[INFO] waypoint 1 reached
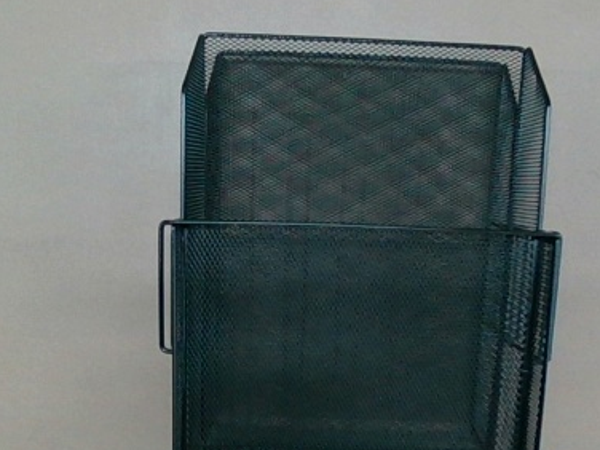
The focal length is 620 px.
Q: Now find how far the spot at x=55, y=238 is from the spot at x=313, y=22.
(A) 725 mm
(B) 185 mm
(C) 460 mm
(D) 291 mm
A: D
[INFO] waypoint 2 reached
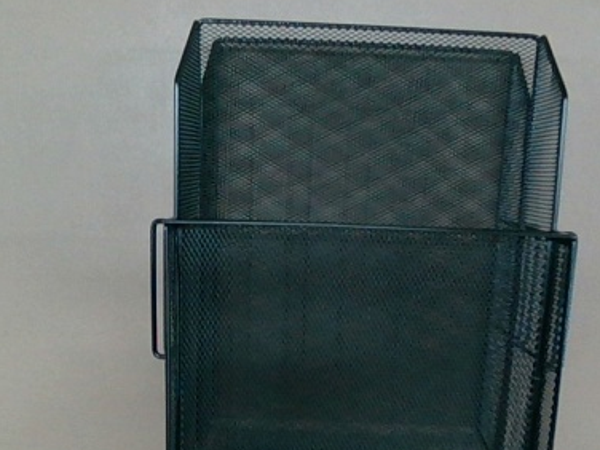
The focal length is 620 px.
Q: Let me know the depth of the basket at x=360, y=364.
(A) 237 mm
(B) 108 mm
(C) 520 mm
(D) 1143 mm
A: C
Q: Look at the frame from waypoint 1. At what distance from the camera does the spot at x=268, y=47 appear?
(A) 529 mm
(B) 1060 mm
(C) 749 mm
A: A
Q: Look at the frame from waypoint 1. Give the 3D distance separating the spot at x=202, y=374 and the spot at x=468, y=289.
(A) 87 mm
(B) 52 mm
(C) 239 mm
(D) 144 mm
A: C
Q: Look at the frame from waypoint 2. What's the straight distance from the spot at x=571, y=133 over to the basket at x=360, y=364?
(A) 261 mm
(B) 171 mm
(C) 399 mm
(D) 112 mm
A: A
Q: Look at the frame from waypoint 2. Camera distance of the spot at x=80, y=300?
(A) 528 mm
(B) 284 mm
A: A
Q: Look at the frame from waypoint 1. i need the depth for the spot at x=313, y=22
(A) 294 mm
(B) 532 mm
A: B
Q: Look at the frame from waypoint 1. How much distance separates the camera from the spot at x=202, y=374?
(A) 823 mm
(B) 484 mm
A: B
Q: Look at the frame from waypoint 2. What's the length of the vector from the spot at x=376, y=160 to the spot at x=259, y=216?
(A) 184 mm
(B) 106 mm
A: B
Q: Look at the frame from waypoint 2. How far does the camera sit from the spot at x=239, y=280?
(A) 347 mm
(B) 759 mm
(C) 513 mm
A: C
